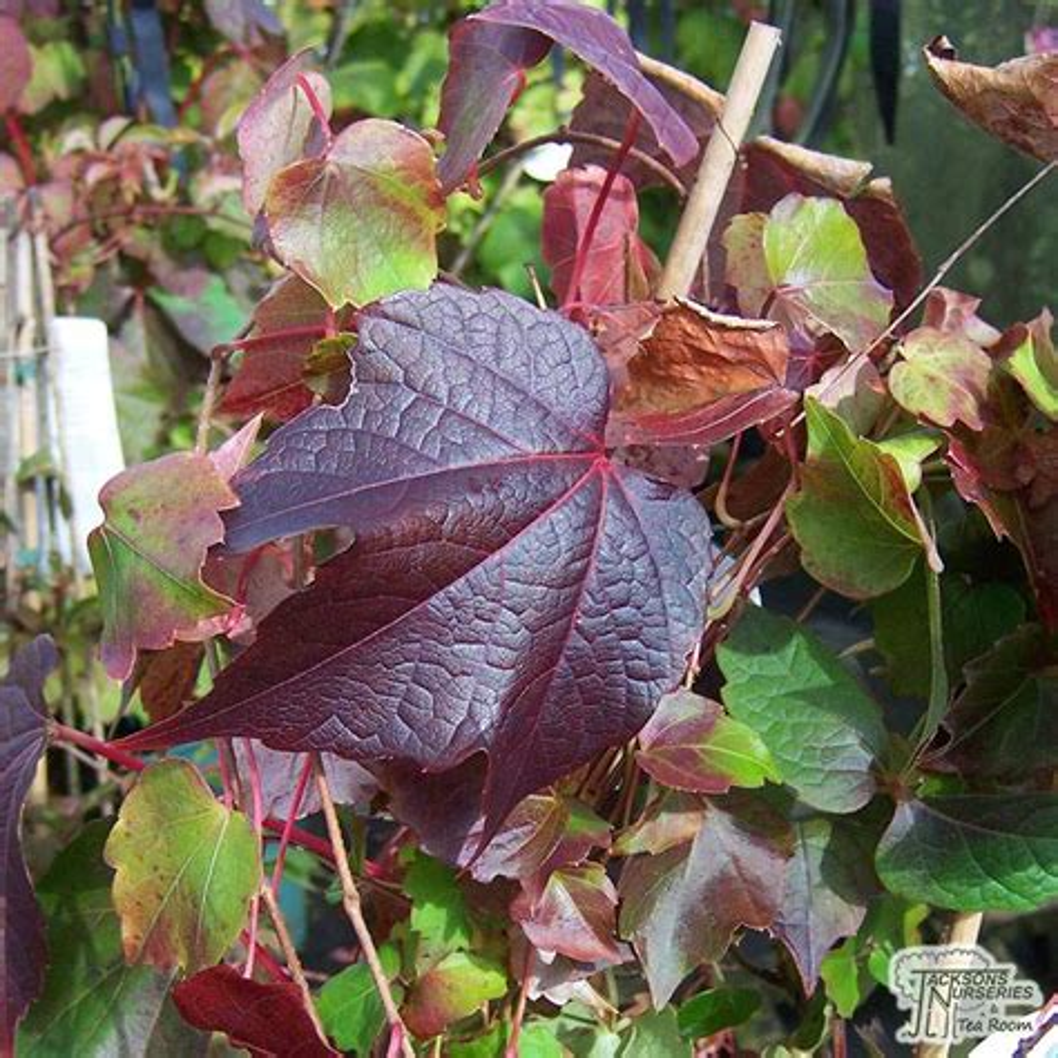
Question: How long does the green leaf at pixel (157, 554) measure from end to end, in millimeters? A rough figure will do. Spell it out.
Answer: Fifty-six millimetres.

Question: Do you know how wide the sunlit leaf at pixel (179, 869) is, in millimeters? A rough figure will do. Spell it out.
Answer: Thirty-six millimetres.

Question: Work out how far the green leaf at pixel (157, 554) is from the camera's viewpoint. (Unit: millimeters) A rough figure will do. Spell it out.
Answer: Five hundred thirty-one millimetres.

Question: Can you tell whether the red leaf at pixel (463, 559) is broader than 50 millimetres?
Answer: Yes.

